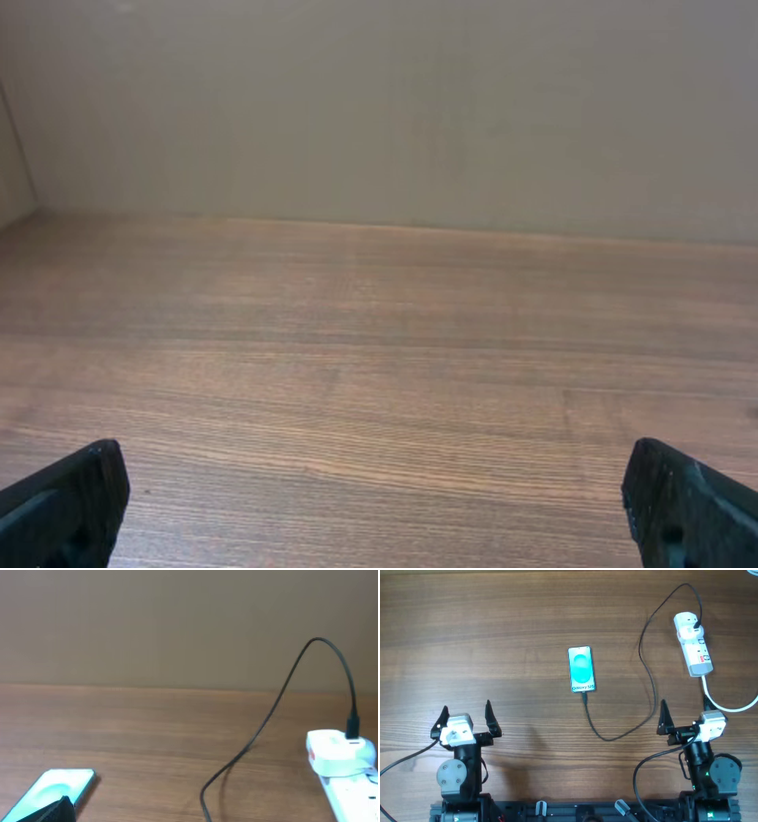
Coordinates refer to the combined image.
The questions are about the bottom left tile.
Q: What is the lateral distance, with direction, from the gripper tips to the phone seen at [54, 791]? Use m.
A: Left by 0.205 meters
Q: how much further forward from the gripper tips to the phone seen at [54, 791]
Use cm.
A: 22.0 centimeters
